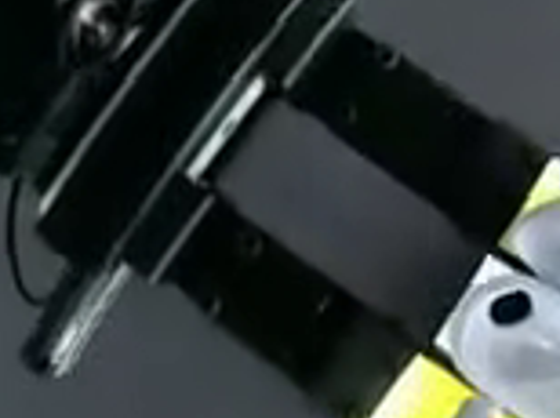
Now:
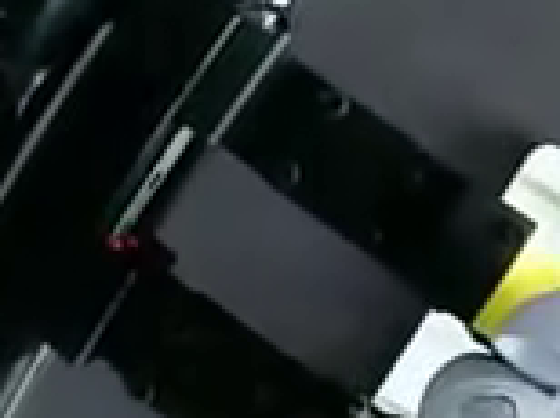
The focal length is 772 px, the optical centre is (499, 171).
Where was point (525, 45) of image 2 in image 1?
[540, 71]
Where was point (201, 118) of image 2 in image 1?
[275, 67]
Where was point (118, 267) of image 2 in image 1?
[194, 193]
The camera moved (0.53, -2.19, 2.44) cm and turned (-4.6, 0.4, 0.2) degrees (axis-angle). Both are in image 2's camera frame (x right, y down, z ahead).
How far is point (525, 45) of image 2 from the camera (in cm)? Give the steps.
Same point in image 1: (540, 71)
Lens distortion: small
Without the rotation = (540, 71) rotated by (4.6, -0.4, -0.2) degrees = (535, 7)
Disparity in y = 7 - 45 = -38 px
Pixels from centre = 7 - 171 = -164 px
Depth = (focal length * move down - pixels from centre * move ahead) / disparity = (772 * (-2.19) - (-164) * 2.44) / (-38) = (-1690.68 - (-400.16)) / (-38) = -1290.52 / (-38) = 34.0 cm
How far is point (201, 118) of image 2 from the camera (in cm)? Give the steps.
Same point in image 1: (275, 67)
Lens distortion: too large to triangulate
Depth by eye ~ 11.7 cm
